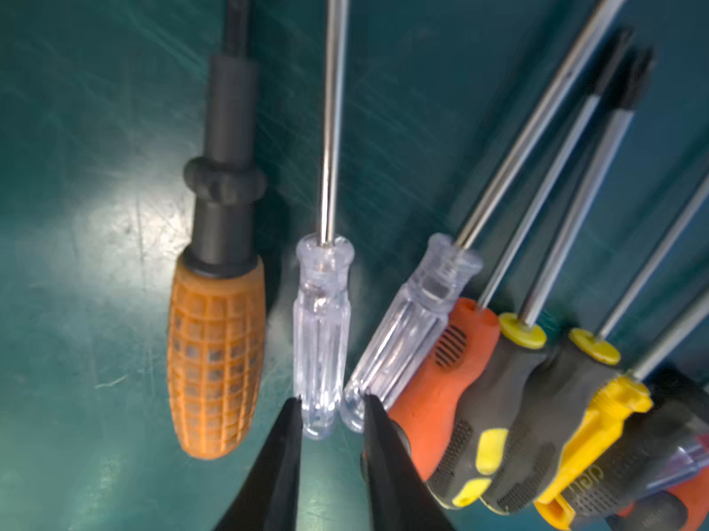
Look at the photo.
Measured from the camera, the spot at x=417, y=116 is 7 cm away.
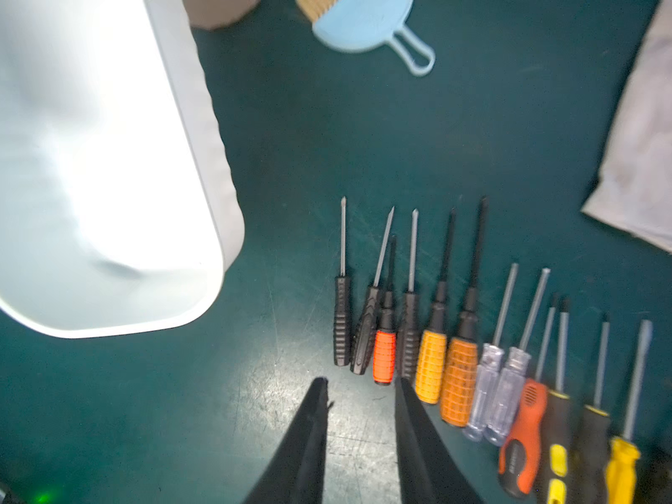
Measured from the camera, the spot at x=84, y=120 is 22 cm away.
